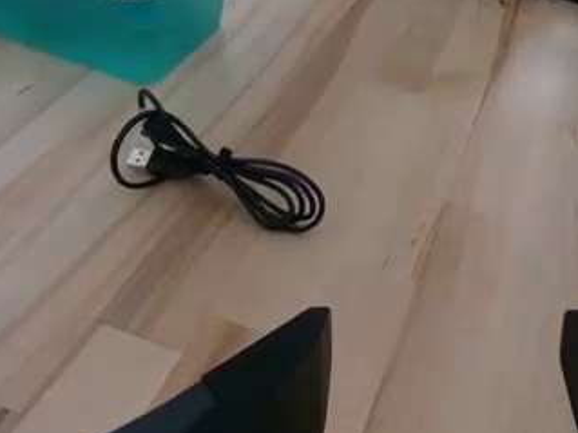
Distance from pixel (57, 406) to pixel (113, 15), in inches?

9.5in

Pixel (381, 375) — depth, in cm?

28.7cm

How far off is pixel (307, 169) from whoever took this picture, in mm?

386mm

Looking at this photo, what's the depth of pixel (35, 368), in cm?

28.3cm

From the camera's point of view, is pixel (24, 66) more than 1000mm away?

nope

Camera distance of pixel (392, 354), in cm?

29.6cm

